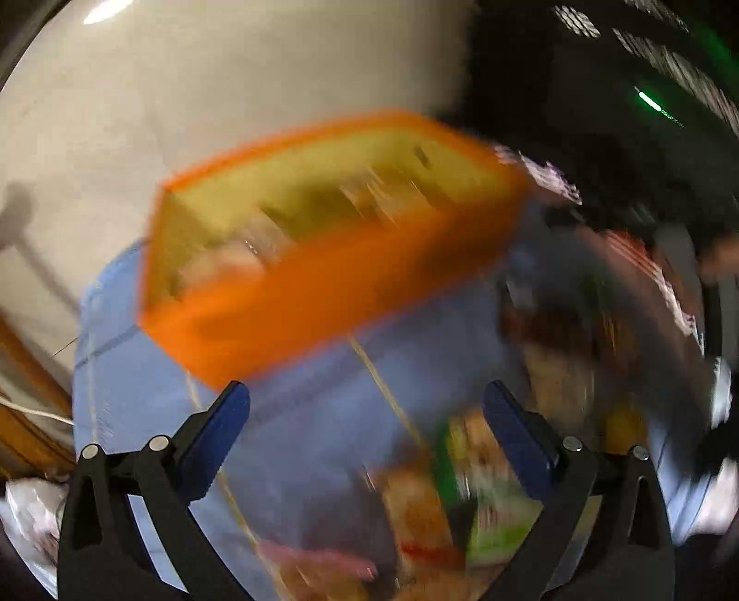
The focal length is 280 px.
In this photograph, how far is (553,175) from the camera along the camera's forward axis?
35.0 centimetres

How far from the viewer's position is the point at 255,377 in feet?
0.738

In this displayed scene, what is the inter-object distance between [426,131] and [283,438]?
0.342 metres

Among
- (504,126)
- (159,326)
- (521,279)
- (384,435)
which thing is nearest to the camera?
(159,326)

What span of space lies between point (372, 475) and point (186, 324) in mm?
162

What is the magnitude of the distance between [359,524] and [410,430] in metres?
0.084

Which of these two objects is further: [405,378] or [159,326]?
[405,378]

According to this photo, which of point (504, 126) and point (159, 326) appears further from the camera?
point (504, 126)

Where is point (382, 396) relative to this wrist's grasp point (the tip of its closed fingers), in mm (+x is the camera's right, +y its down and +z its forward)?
(14, 36, 84)

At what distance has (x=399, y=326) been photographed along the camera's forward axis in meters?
0.248

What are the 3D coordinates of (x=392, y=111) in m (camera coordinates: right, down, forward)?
(0.045, -0.313, 0.381)

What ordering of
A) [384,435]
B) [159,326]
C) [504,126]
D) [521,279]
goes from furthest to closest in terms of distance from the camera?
[504,126] > [521,279] > [384,435] > [159,326]

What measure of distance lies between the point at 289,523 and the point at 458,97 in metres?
0.632

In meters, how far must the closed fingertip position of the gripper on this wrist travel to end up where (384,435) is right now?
0.094

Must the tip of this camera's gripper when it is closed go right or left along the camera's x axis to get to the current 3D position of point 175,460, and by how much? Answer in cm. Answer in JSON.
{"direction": "left", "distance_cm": 5.0}

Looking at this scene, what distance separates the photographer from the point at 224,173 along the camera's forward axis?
0.271m

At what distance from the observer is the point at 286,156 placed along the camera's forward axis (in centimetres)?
29.5

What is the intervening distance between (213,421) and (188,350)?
0.112 m

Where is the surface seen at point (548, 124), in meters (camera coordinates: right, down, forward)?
(0.294, -0.289, 0.314)

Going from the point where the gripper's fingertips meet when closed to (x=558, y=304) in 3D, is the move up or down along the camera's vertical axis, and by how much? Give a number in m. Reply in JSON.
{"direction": "up", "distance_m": 0.036}

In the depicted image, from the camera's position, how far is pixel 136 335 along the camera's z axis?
25.0 centimetres

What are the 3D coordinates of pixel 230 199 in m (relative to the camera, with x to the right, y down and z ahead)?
(-0.162, -0.128, 0.298)

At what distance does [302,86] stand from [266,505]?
46.8 cm

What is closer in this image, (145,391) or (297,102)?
(145,391)

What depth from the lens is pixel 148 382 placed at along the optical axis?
0.220 meters

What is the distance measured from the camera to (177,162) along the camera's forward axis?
286mm

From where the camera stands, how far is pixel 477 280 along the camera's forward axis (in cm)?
27.5
